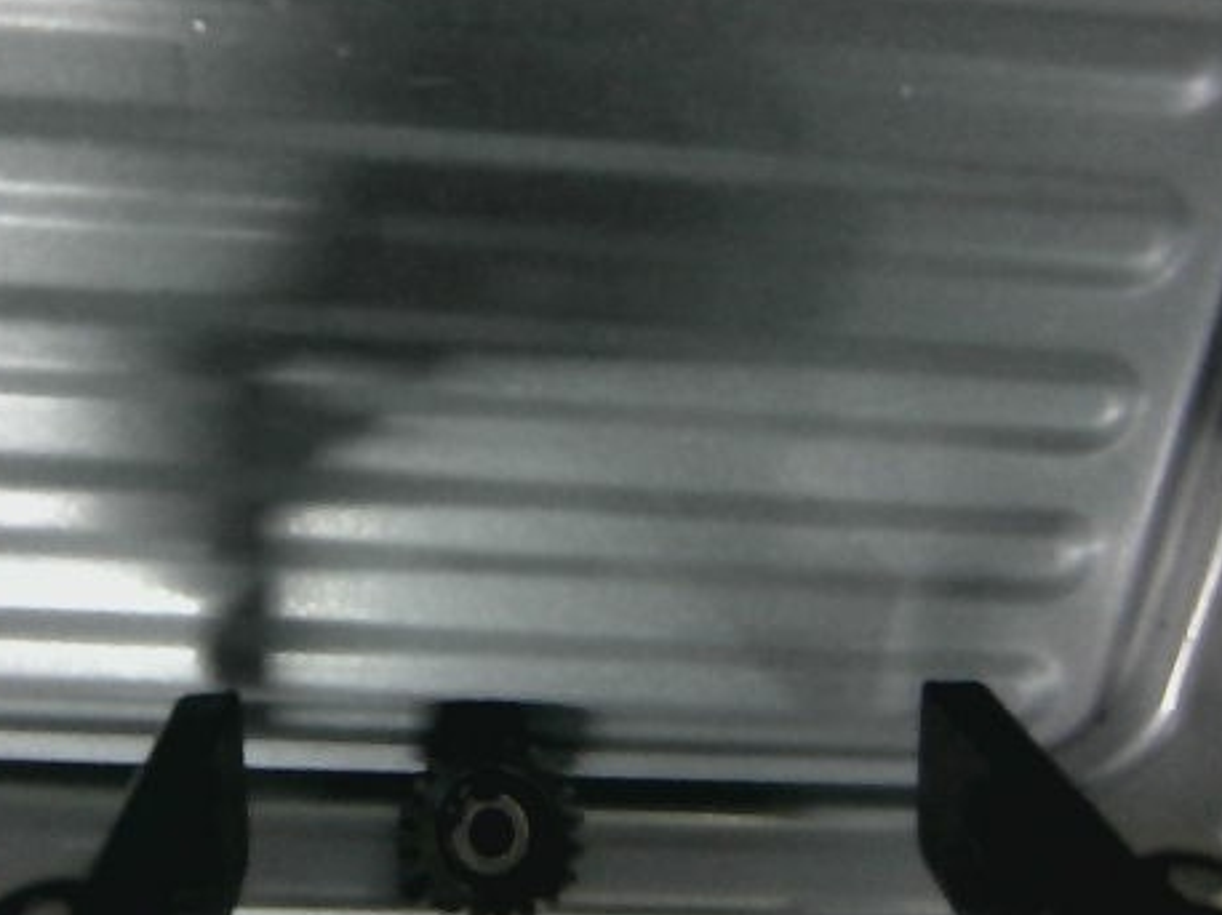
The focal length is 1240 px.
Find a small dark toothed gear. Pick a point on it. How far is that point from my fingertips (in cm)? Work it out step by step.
Where the fingertips would meet: at (574, 729), depth ≈ 16.0 cm
Small dark toothed gear: at (486, 817), depth ≈ 14.7 cm
Ahead = object depth - fingertip depth = 14.7 - 16.0 = -1.3 cm
Right of the fingertips ≈ -1.1 cm
Down from the fingertips ≈ 0.6 cm
Distance = √(ahead² + right² + down²) = √((-1.3)² + (-1.1)² + 0.6²) = 1.8 cm
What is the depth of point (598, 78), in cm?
12.6
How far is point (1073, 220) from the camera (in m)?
0.134
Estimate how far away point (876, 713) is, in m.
0.156
